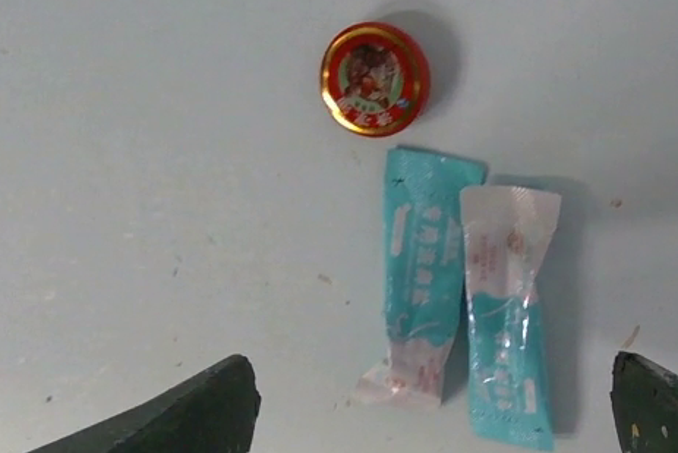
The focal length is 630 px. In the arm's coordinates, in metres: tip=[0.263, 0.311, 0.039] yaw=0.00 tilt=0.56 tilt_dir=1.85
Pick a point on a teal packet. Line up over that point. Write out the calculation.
Teal packet: pixel (426, 175)
Going straight down, the gripper lands at: (445, 332)
Offset right in the image ≈ -0.005 m
Offset up in the image ≈ 0.041 m
Image right, in the arm's axes = (cos(yaw), sin(yaw)) = (cos(0.00), sin(0.00)) = (1.000, 0.000)
Image up, in the arm's axes = (-sin(yaw), cos(yaw)) = (0.000, 1.000)
Move = offset right × image right + offset up × image up = -0.005 × (1.000, 0.000) + 0.041 × (0.000, 1.000) = (-0.005, 0.041) m
Target = tip + move = (0.263, 0.311) + (-0.005, 0.041) = (0.258, 0.352) m
Length of the move = √((-0.005)² + 0.041²) = 0.041 m
Lined up before the move (within 0.02 m)? 0.041 ≥ 0.02, so no
